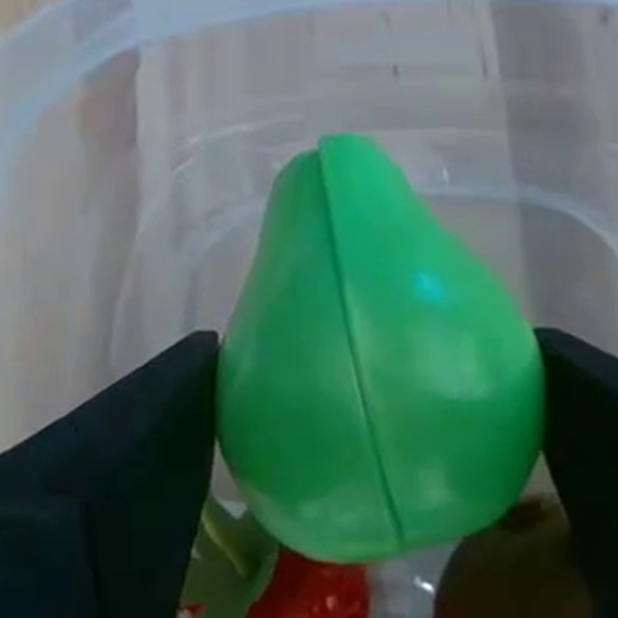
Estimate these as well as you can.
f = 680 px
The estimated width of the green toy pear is forty-four millimetres.
